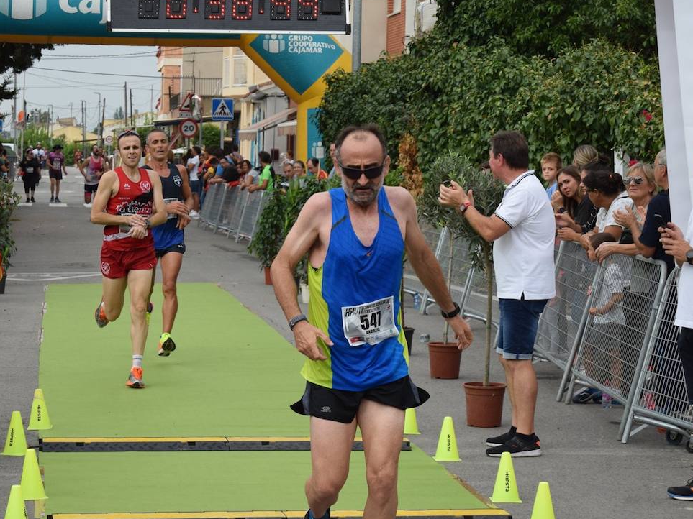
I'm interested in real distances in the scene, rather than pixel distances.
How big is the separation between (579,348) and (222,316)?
6.20m

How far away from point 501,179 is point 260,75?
61338 mm

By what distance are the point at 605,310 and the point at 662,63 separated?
1890 mm

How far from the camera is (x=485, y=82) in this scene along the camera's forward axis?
60.0ft

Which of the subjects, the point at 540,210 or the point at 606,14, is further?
the point at 606,14

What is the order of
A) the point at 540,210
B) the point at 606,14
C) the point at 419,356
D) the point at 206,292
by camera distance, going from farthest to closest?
the point at 606,14 > the point at 206,292 > the point at 419,356 > the point at 540,210

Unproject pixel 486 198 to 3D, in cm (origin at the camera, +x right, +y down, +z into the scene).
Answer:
(104, -45, 972)

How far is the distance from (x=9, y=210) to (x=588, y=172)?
522 centimetres

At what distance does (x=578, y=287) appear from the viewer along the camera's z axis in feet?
34.9

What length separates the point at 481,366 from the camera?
1229cm

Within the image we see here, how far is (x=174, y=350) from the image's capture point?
41.9 ft

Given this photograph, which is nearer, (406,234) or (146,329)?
(406,234)

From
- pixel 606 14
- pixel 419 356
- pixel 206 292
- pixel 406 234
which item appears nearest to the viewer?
pixel 406 234

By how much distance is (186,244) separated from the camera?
28.0 meters

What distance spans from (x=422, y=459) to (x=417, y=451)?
0.27 meters

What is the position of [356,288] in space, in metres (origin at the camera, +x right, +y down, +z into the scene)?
(0.04, 0.12, 5.30)

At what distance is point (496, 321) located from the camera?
13.4 metres

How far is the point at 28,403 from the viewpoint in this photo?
9.83 m

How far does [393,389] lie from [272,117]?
4582cm

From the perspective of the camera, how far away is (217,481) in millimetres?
7423

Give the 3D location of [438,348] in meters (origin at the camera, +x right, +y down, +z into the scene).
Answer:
(0.81, 0.78, 11.45)

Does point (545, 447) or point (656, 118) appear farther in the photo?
point (656, 118)

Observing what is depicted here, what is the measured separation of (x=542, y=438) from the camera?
9109mm
